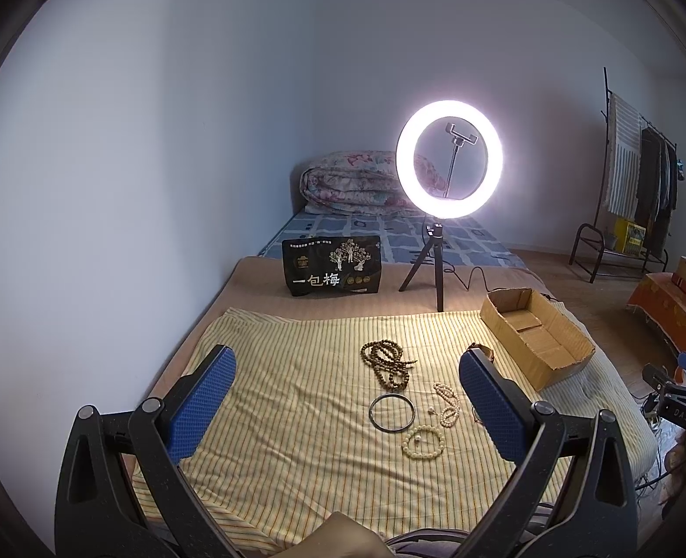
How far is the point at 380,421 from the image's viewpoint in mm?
361

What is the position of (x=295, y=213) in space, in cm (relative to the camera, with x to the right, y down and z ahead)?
(-25.8, -35.4, 141.5)

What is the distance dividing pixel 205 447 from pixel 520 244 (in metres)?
2.37

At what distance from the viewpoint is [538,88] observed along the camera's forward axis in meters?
1.22

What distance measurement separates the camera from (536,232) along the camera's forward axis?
180.6cm

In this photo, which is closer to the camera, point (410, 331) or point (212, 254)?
point (410, 331)

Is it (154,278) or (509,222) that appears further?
(509,222)

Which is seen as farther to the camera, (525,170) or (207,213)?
(525,170)

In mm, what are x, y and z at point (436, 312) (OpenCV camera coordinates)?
(222, 81, 615)

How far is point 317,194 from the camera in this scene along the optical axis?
4.345 feet

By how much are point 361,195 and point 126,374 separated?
4.124 feet

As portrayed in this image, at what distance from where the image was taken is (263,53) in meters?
0.70

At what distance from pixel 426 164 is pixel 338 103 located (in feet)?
2.50

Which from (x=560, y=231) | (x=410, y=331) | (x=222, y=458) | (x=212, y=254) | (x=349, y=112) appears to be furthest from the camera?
(x=560, y=231)

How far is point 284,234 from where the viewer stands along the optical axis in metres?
1.14

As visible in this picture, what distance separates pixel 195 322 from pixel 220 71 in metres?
0.65

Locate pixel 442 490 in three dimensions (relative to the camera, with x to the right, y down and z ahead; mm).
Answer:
(128, 276, 251)

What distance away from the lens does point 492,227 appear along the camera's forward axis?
185.0 centimetres

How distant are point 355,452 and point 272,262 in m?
0.62

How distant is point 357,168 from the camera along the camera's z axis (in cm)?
126.0

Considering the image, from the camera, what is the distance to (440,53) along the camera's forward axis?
1241 mm

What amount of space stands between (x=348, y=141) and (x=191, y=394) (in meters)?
1.81

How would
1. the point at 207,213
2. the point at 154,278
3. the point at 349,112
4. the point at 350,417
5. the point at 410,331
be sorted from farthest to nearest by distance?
the point at 349,112, the point at 207,213, the point at 410,331, the point at 154,278, the point at 350,417
